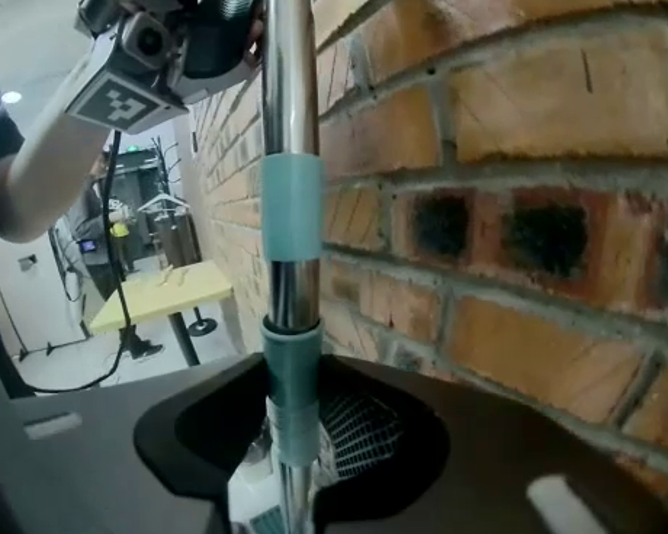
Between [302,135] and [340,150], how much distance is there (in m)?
0.106

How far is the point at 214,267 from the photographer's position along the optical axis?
115.9 cm

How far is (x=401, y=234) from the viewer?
0.153 m

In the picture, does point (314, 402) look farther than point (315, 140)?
Yes

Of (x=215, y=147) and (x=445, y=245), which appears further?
(x=215, y=147)

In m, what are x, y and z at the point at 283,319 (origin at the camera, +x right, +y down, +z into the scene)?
(-0.022, 0.024, 0.094)

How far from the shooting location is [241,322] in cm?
89.7

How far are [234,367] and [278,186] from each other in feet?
0.266

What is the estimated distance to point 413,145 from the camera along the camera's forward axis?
4.83 inches

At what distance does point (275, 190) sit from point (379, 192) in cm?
9.7

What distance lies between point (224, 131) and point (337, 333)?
50.0 centimetres

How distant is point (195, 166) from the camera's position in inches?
38.85

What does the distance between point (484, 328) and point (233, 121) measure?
0.499 meters

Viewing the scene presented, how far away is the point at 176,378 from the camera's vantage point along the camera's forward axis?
0.224 feet

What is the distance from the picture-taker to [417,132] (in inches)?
4.62

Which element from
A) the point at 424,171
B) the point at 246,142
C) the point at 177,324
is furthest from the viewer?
the point at 177,324

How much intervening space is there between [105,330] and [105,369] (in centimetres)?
150.2

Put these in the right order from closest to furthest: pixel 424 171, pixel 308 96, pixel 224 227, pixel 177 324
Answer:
pixel 308 96 → pixel 424 171 → pixel 224 227 → pixel 177 324

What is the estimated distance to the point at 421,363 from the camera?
16.8cm

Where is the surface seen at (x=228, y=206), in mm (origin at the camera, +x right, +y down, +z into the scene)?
(-291, -169, 549)

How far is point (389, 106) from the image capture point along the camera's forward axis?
12.3cm

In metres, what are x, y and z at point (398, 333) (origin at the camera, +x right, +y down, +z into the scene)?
(0.054, 0.055, 0.181)

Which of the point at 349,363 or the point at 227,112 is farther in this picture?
the point at 227,112
